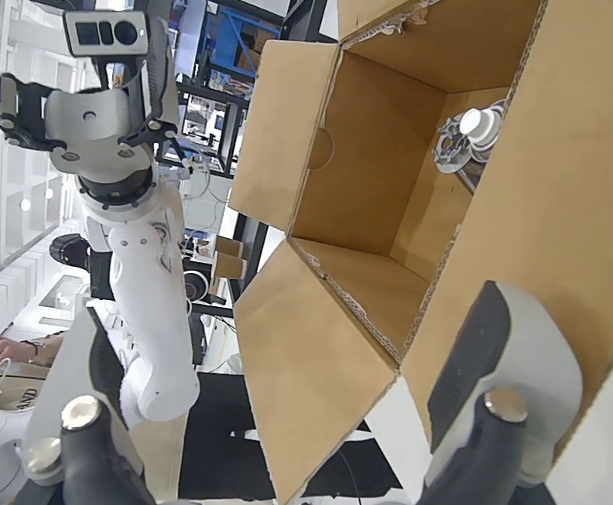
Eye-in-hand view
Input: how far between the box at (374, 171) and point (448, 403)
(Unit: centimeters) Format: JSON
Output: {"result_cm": 42.7}
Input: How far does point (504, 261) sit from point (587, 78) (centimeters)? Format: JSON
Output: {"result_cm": 7.8}
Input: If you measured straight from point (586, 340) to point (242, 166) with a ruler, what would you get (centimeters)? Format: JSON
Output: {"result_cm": 47.2}
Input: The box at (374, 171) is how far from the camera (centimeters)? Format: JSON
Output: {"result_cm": 48.6}
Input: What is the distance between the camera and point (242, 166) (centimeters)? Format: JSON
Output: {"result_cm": 52.7}
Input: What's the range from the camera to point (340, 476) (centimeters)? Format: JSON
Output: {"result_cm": 91.5}
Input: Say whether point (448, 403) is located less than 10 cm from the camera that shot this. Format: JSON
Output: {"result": true}
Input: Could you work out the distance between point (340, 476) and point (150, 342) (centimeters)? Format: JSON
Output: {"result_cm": 71.9}
